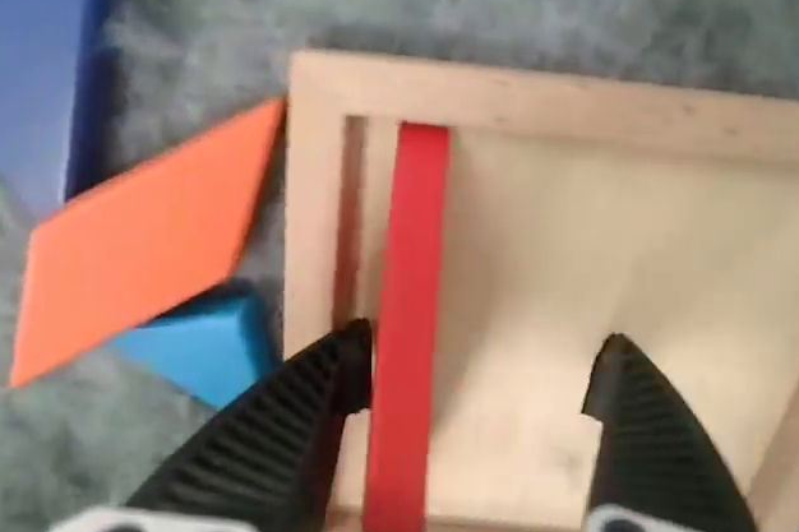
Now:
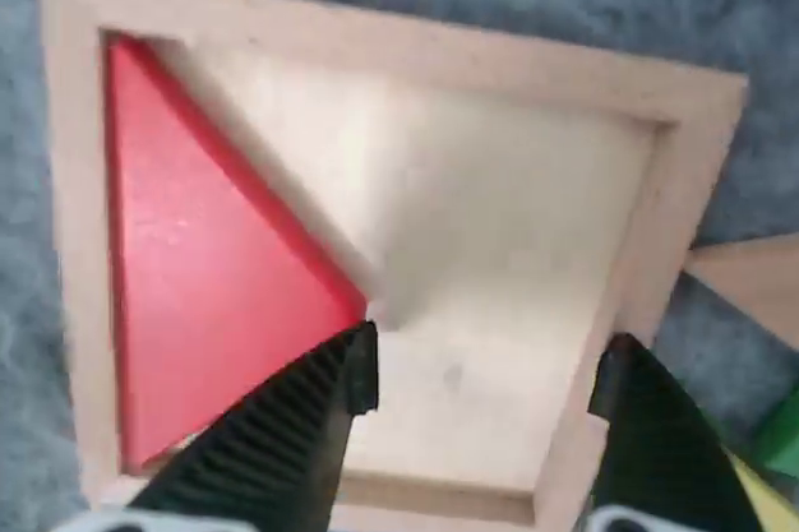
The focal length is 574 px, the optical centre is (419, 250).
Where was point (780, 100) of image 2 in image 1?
out of view
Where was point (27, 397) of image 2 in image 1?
hidden
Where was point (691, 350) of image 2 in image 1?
out of view
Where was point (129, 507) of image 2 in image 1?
on the gripper
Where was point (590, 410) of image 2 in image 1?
on the gripper
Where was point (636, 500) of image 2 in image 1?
on the gripper
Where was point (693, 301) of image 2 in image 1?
out of view
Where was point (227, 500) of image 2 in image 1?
on the gripper
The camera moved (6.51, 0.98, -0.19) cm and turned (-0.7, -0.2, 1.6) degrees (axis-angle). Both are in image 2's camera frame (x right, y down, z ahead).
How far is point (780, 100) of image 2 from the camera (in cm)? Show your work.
In image 1: out of view, so can't triangulate
Depth by eye ≈ 11.0 cm
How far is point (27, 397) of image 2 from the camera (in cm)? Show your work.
In image 1: hidden, so can't triangulate
Depth by eye ≈ 14.0 cm
